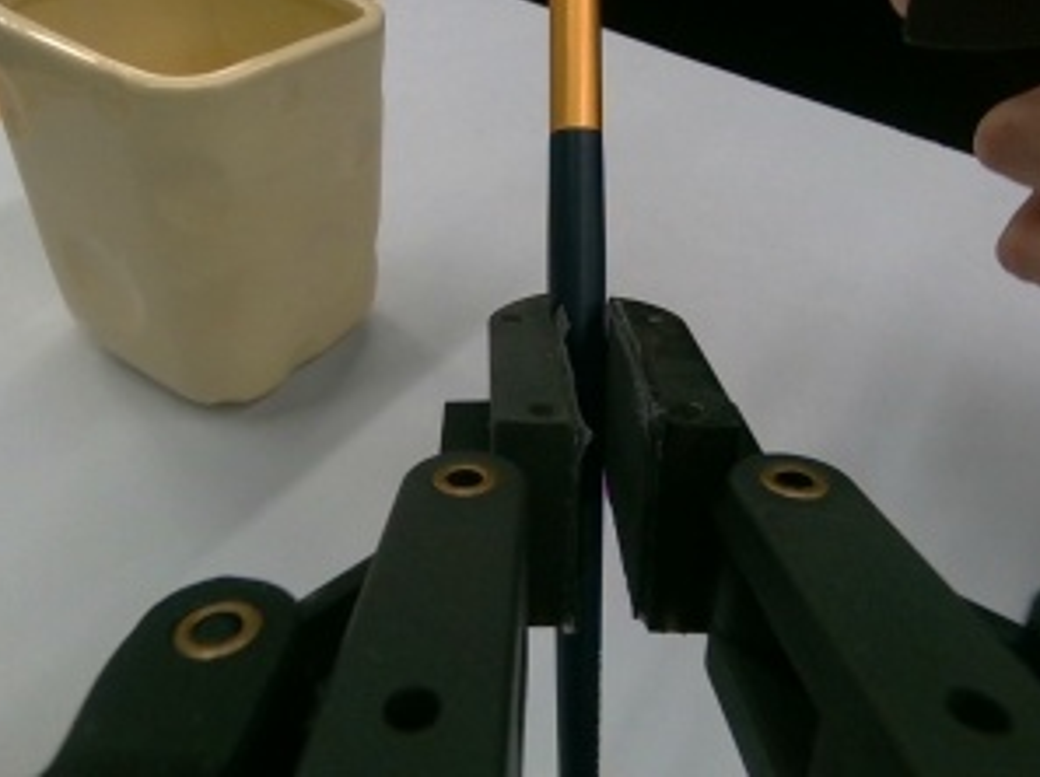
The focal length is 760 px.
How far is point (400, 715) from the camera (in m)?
0.050
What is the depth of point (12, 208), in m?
0.306
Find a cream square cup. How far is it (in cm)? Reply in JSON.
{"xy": [180, 57], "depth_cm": 24.6}
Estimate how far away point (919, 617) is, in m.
0.056
